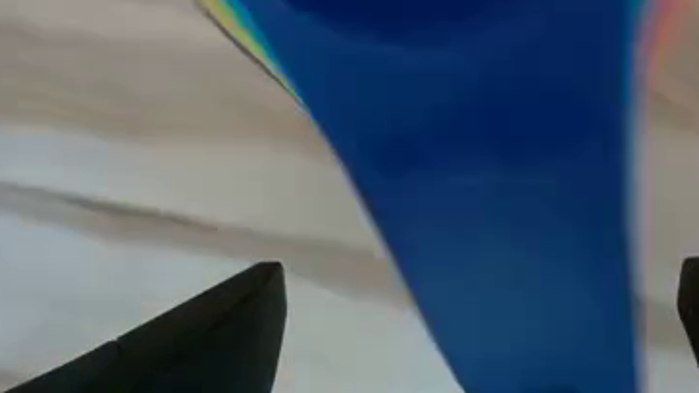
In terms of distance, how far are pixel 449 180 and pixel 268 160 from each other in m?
0.048

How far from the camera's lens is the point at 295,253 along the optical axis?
17.8cm

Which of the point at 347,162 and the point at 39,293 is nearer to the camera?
the point at 347,162

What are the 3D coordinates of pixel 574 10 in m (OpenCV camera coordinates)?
(0.050, -0.041, 0.131)

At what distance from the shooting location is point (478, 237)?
0.159 m

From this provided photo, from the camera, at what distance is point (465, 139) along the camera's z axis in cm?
14.9

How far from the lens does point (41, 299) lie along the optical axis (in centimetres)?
20.7

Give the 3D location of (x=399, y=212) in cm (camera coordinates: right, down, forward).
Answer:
(1.3, 0.4, 16.0)

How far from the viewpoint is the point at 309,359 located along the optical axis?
0.195 metres

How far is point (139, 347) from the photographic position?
3.00 inches

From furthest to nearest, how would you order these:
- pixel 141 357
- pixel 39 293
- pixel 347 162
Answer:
1. pixel 39 293
2. pixel 347 162
3. pixel 141 357

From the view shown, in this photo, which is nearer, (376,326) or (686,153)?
(686,153)

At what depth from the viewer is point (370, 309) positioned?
18.1 centimetres

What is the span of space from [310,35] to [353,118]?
2.2 cm

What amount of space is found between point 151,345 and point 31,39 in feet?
0.394

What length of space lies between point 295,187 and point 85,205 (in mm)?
63

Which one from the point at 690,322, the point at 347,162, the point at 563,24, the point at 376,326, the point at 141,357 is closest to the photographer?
the point at 141,357

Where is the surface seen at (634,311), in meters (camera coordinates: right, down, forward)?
(0.077, 0.031, 0.161)

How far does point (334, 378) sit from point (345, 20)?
0.361 ft

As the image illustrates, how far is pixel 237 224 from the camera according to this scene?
17.7 centimetres

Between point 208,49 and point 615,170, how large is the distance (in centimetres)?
10.3

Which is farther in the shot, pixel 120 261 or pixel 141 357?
pixel 120 261

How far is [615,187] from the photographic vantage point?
0.147 meters
